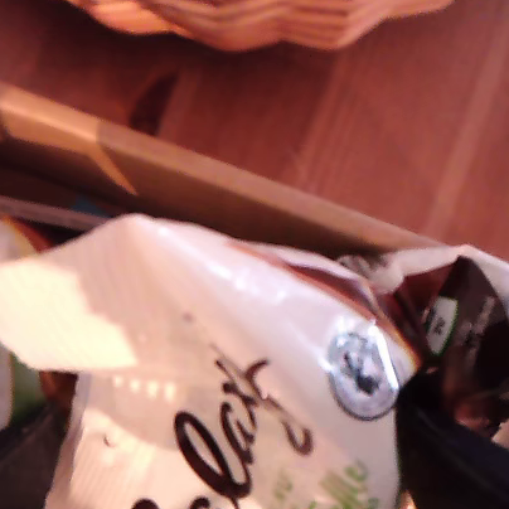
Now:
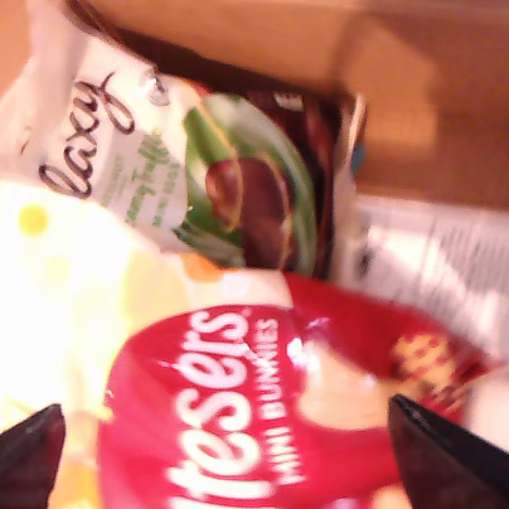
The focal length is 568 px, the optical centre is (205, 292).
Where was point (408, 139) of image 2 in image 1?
hidden
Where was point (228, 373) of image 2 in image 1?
out of view
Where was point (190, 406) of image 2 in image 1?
out of view
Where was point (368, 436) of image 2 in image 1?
out of view
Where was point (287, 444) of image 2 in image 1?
out of view
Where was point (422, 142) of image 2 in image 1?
hidden
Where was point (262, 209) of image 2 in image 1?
hidden
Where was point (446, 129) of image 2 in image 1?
hidden
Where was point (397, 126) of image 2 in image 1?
hidden
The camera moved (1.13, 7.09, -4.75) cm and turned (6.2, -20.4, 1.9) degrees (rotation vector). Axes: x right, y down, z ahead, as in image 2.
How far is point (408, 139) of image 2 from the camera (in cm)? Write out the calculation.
Same point in image 1: hidden, so can't triangulate
Depth ≈ 21.6 cm
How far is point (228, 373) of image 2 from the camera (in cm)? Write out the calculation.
Same point in image 1: out of view, so can't triangulate
Depth ≈ 15.7 cm
